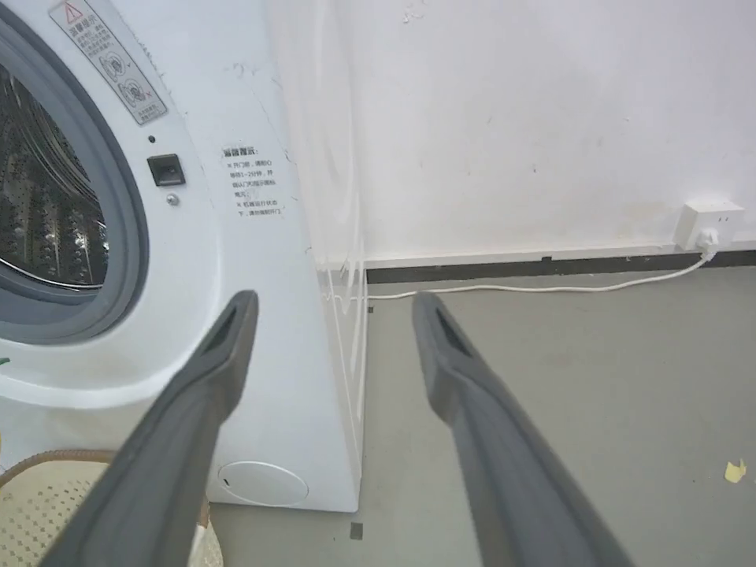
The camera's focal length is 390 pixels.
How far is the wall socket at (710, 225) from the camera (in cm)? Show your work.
Real span ~ 11.2 cm
Endpoints: (677, 225), (739, 225)
Span in pixels = 739 - 677 = 62 px
Distance = focal length * real span / span in pixels = 390 * 11.2 / 62 = 70.5 cm
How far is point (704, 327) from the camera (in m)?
0.667
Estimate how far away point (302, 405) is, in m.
0.375
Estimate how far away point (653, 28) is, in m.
0.587
